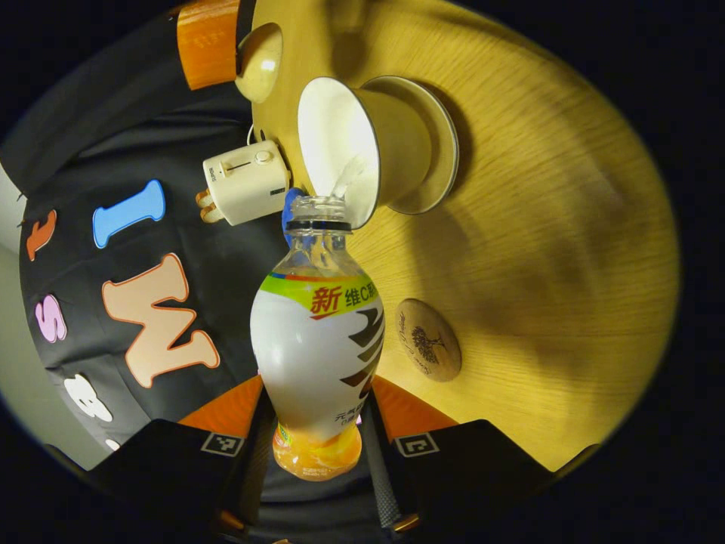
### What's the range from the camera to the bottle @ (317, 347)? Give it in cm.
7.7 cm.

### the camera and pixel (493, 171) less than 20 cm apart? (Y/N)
Y.

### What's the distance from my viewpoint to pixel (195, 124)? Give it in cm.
52.4 cm.

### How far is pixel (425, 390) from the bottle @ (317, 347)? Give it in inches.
9.8 in.

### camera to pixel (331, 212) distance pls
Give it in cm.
9.5 cm.

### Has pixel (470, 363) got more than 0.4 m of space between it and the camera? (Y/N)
N.

